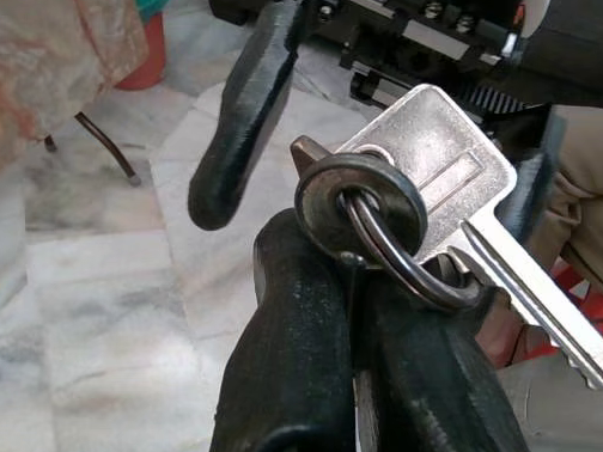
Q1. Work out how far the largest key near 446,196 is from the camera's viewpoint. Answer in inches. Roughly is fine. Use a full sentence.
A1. Relative to the camera, the largest key near 446,196 sits at a depth of 3 in.

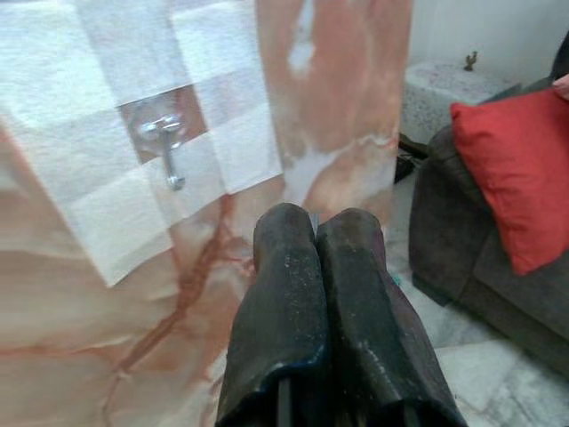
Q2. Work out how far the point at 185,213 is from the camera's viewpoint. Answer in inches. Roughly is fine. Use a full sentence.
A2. Relative to the camera, the point at 185,213 sits at a depth of 7 in.

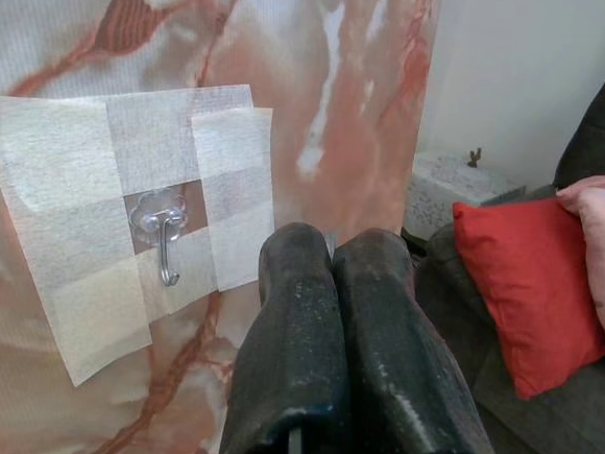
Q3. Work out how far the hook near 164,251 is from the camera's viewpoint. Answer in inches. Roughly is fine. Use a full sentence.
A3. Relative to the camera, the hook near 164,251 sits at a depth of 7 in.

